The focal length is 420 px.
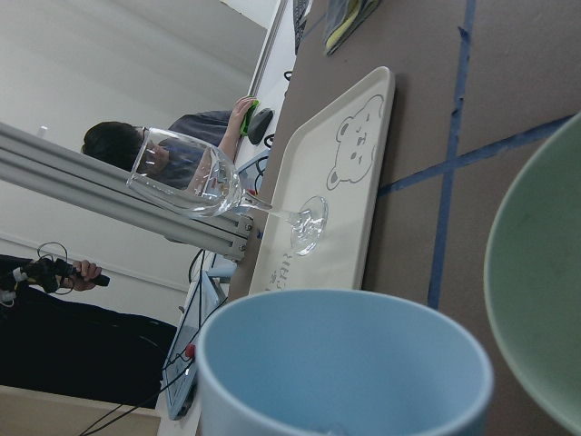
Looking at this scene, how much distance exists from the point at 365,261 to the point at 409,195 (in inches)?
2.66

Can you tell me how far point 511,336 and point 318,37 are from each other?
0.626 meters

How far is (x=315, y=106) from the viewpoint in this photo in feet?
1.960

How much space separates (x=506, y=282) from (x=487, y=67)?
0.199 m

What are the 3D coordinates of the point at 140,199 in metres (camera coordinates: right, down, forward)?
(-0.201, -0.028, 0.564)

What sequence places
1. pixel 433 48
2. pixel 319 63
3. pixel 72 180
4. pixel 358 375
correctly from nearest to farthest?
1. pixel 358 375
2. pixel 433 48
3. pixel 72 180
4. pixel 319 63

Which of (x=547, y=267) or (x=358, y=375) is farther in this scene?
(x=547, y=267)

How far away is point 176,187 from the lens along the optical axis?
39.8 cm

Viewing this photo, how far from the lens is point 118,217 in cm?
55.9

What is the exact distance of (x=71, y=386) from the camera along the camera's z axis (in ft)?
3.823

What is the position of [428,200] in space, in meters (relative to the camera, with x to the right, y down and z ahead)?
(0.105, -0.015, 0.323)

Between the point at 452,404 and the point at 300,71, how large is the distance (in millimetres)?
659

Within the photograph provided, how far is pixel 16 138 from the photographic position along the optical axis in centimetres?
50.5

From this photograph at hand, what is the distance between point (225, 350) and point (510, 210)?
0.139m

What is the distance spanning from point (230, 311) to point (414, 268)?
0.198m

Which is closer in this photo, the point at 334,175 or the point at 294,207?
the point at 334,175

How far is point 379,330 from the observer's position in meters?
0.160

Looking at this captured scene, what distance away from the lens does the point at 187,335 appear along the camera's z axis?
1.009m

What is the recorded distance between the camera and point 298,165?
572 millimetres

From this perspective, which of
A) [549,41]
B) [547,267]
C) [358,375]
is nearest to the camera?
[358,375]

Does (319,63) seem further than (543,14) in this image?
Yes

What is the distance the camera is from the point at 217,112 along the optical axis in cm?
155.1

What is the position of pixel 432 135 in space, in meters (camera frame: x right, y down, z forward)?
(0.116, -0.069, 0.345)
